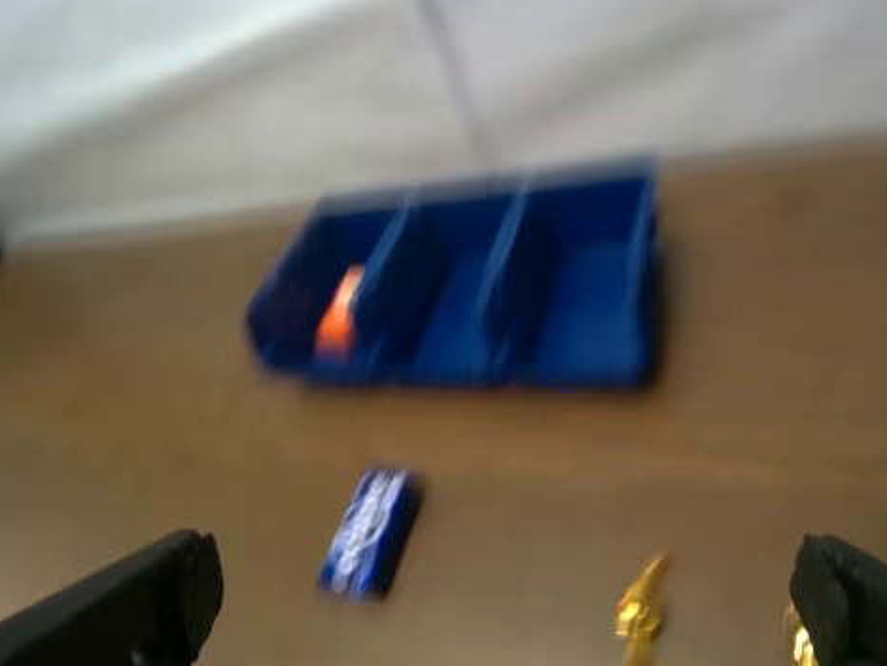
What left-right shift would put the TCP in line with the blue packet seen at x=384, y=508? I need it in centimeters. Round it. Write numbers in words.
Left eight centimetres.
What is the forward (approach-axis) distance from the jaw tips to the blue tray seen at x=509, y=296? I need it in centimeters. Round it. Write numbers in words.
Thirty centimetres.
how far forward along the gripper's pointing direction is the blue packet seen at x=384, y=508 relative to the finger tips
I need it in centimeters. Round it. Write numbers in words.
Twenty centimetres.
